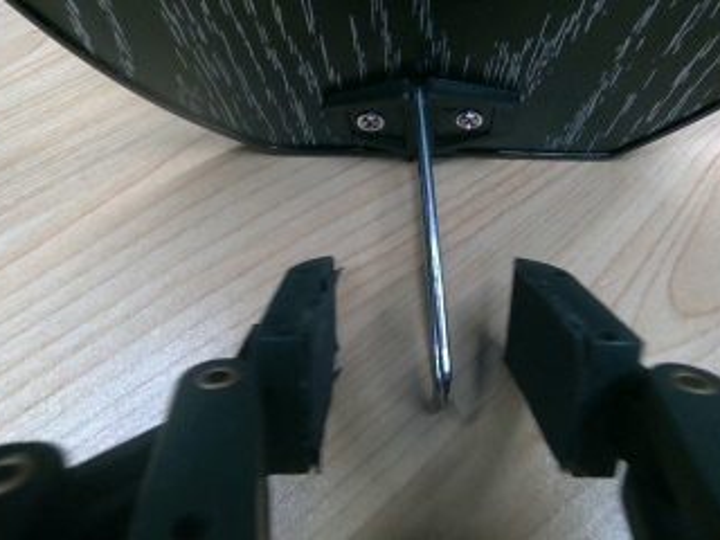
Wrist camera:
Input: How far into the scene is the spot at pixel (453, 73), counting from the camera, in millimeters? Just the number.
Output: 89
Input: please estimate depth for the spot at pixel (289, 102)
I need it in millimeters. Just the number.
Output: 101
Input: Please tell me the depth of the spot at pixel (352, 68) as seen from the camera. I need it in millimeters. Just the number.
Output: 90
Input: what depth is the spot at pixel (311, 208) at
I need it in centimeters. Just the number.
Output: 13.5
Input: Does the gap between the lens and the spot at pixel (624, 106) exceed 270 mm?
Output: No
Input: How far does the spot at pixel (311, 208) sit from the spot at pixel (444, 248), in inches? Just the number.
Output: 1.5
